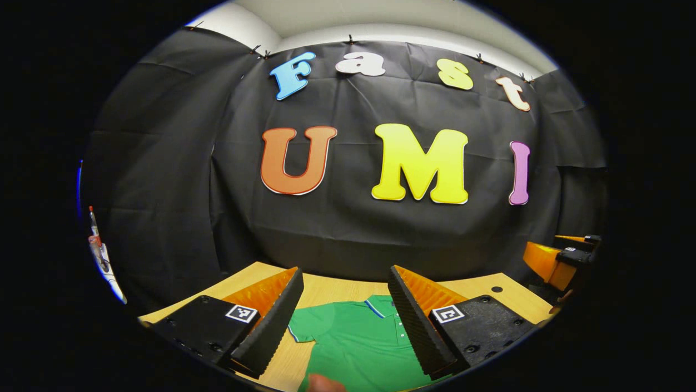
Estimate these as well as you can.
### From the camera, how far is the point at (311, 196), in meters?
0.627

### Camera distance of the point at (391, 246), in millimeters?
563

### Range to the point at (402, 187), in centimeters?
58.8

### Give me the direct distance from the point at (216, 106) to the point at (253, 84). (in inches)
10.2

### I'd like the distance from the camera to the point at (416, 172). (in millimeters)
589

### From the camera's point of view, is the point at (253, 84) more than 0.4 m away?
yep

